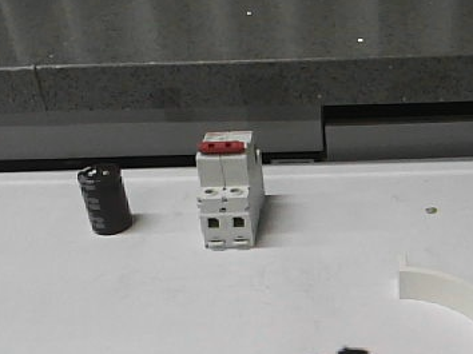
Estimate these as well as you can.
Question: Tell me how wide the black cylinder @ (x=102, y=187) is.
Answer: 2.8cm

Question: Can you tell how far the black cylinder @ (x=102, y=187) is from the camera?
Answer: 47.7cm

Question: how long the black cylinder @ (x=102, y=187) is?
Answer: 5.3cm

